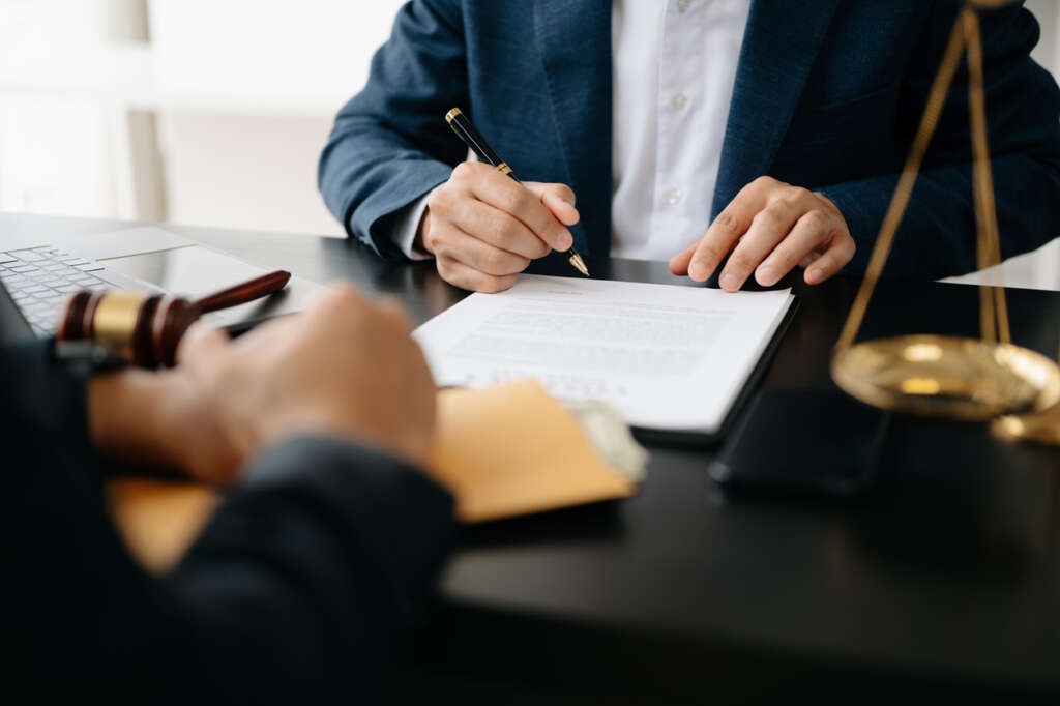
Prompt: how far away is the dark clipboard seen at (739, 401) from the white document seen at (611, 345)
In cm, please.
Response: approx. 10.6 cm

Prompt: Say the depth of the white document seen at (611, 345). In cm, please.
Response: approx. 88.0 cm

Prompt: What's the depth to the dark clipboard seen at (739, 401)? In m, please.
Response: approx. 0.803 m

